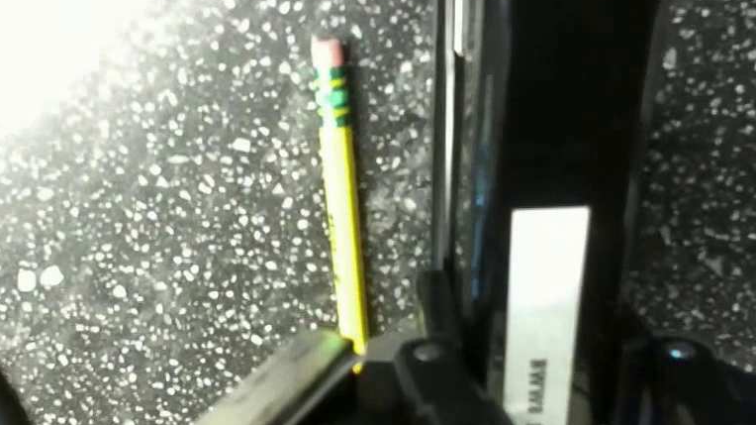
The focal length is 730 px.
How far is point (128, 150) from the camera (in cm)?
17.4
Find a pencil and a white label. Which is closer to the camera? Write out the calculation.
Pencil: at (328, 50), depth ≈ 15.8 cm
White label: at (547, 230), depth ≈ 12.1 cm
Compare the depths: 12.1 < 15.8
Closer to the camera: white label
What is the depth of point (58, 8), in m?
0.162
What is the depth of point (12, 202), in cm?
18.1
